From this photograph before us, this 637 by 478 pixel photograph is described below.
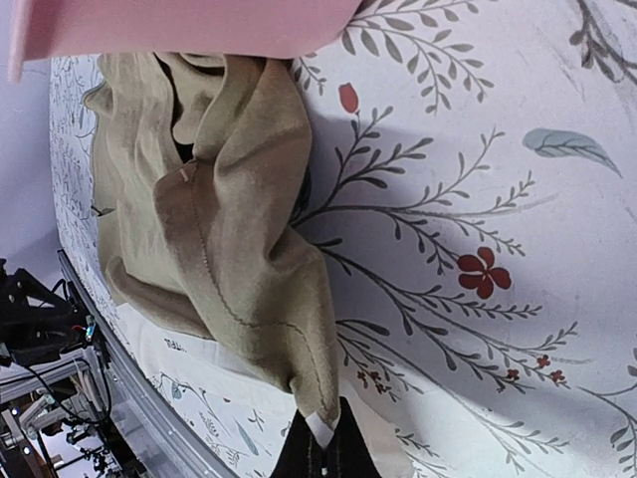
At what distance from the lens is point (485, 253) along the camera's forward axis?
0.08 m

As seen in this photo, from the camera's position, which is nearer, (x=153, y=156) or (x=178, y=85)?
(x=178, y=85)

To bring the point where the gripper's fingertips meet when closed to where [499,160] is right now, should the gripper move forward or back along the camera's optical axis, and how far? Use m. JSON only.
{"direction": "back", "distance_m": 0.020}

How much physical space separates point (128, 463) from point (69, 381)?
2170 millimetres

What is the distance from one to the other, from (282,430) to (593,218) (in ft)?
0.55

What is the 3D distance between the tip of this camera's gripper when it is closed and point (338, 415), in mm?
16

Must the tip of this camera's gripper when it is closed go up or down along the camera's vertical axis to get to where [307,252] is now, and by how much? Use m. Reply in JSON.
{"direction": "up", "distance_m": 0.048}

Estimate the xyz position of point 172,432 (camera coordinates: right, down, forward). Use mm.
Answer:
(-165, 219, 313)

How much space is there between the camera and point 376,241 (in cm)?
10.1

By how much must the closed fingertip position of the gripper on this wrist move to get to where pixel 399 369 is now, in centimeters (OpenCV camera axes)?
(2.5, -0.8, 1.2)

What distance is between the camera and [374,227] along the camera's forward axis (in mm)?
100

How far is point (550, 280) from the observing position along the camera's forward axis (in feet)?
0.23

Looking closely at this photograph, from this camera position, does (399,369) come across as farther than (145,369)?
No

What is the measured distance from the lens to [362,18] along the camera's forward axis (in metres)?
0.09

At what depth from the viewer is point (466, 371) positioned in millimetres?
90

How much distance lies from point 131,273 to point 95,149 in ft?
0.39

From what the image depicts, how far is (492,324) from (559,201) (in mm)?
37

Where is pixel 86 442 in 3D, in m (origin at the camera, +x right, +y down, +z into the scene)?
(-2.396, 2.101, 2.452)

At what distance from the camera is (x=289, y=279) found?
0.10m

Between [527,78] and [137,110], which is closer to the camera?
[527,78]

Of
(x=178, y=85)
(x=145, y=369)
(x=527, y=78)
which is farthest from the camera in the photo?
(x=145, y=369)

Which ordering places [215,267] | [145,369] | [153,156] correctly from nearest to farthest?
[215,267] < [153,156] < [145,369]

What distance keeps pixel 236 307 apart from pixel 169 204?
0.05 m

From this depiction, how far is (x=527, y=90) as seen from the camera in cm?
6.4

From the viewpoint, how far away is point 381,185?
95 millimetres

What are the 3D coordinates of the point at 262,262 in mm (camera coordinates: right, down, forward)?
(-17, 8, 100)

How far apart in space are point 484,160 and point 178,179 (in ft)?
0.35
